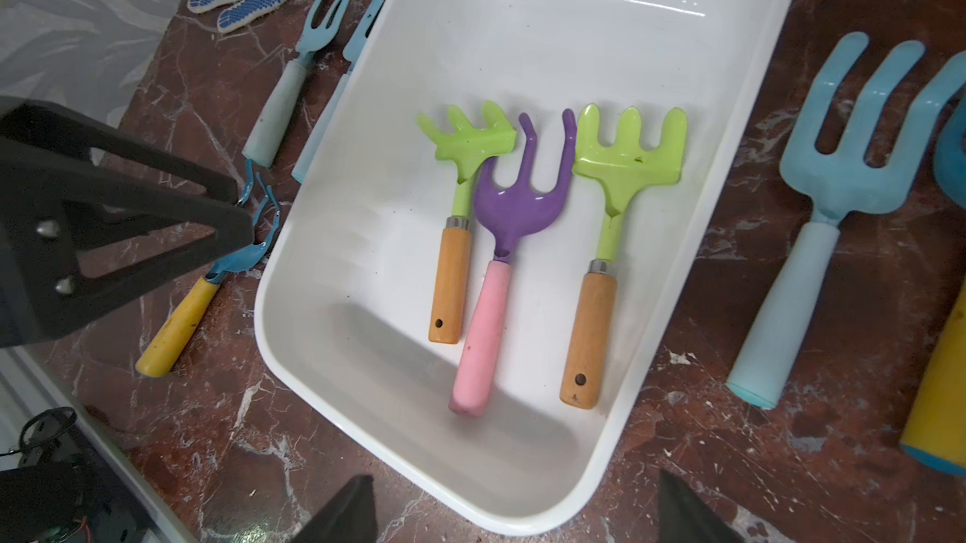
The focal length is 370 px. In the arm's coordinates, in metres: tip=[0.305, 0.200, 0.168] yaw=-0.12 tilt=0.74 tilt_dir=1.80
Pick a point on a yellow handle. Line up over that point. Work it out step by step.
Yellow handle: pixel (161, 354)
Spot straight below the gripper: (583, 418)
Gap right in the image ≈ -0.391 m
Gap up in the image ≈ 0.038 m
Image right, in the arm's axes = (cos(yaw), sin(yaw)) = (cos(-0.12), sin(-0.12)) = (0.993, -0.120)
Image up, in the arm's axes = (-sin(yaw), cos(yaw)) = (0.120, 0.993)
Move = gap right · image right + gap up · image up = -0.391 · (0.993, -0.120) + 0.038 · (0.120, 0.993) = (-0.384, 0.085) m
Goal = tip + move = (0.305, 0.200) + (-0.384, 0.085) = (-0.079, 0.285) m
Length of the move = √((-0.384)² + 0.085²) = 0.393 m
Lined up before moving (within 0.02 m)? 0.393 ≥ 0.02, so no
